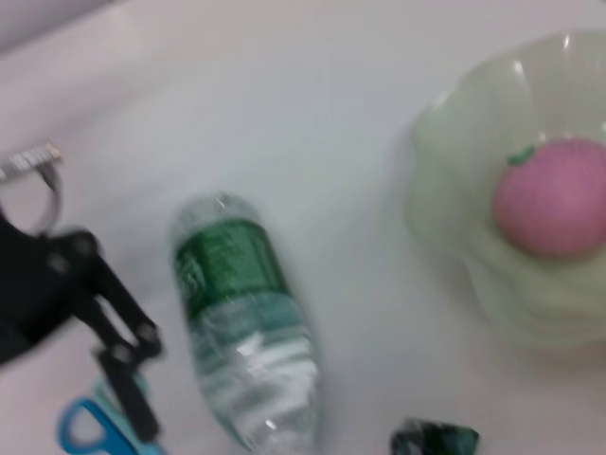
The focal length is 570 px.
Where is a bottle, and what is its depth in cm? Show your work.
Position in the image: (246, 331)
Edge pixels: (190, 340), (305, 316)
Size in pixels = sqrt((305 - 190)**2 + (340 - 316)**2) = 117 px
Physical size ~ 6.0 cm
Depth = focal length * physical size / size in pixels = 570 * 6.0 / 117 = 29.2 cm
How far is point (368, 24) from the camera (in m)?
0.496
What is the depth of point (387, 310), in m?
0.328
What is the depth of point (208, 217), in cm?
32.2
